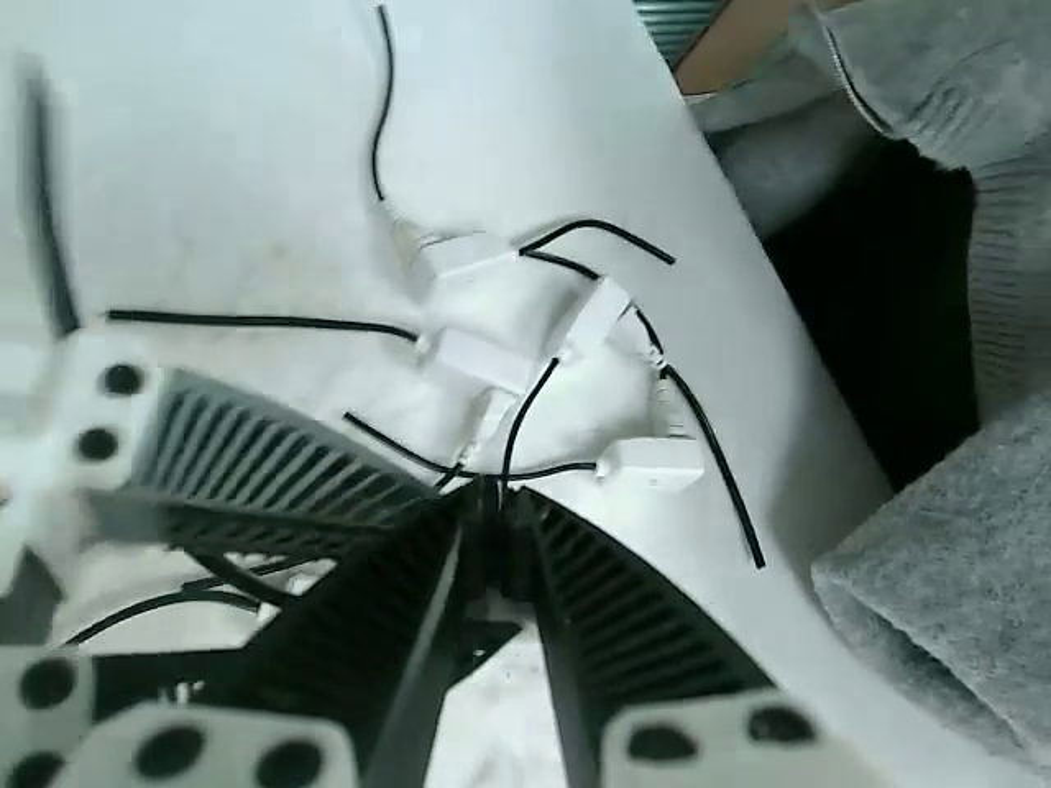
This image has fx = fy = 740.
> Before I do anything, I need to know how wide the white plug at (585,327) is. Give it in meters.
I'd put it at 0.023 m.
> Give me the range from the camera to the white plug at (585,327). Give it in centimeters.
Approximately 36.1 cm.
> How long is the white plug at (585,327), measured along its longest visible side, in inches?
It's 1.8 in long.
